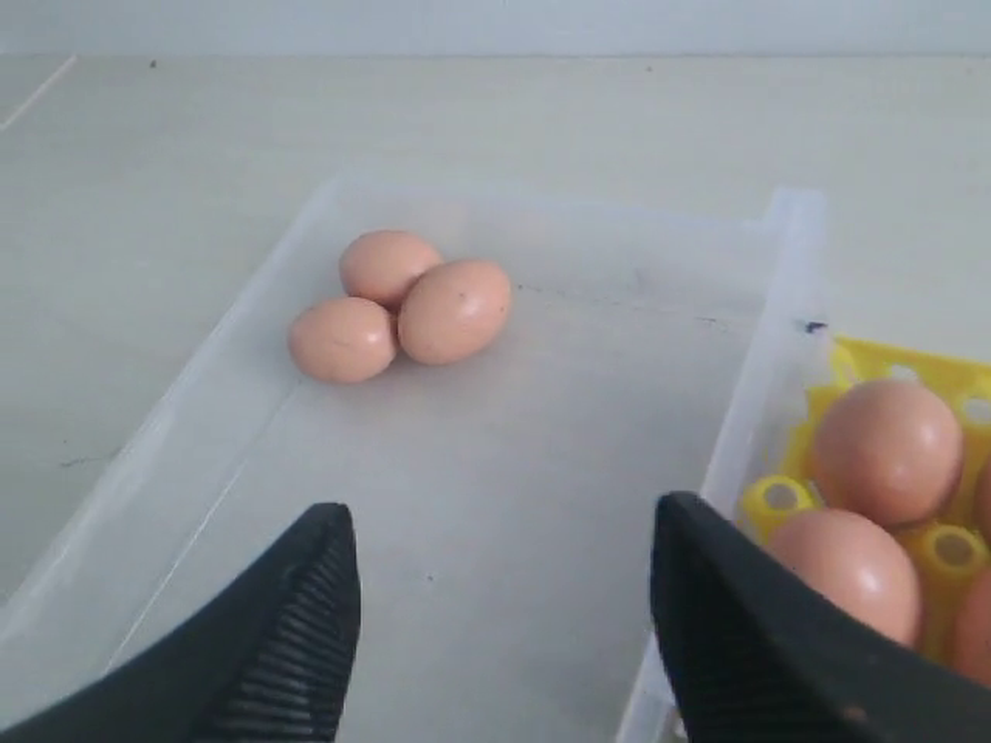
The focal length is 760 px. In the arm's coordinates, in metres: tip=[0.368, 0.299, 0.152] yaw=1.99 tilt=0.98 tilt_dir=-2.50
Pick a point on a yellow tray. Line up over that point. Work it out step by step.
Yellow tray: pixel (867, 364)
Going straight down, the gripper lands at: (643, 716)
Offset right in the image ~ 0.094 m
Offset up in the image ~ 0.107 m
Image right, in the arm's axes = (cos(yaw), sin(yaw)) = (cos(1.99), sin(1.99)) = (-0.407, 0.913)
Image up, in the arm's axes = (-sin(yaw), cos(yaw)) = (-0.913, -0.407)
Move = offset right * image right + offset up * image up = 0.094 * (-0.407, 0.913) + 0.107 * (-0.913, -0.407) = (-0.136, 0.042) m
Goal = tip + move = (0.368, 0.299) + (-0.136, 0.042) = (0.232, 0.341) m
Distance to move = sqrt((-0.136)**2 + 0.042**2) = 0.142 m
Lined up to begin with (within 0.02 m)? 0.142 >= 0.02, so no
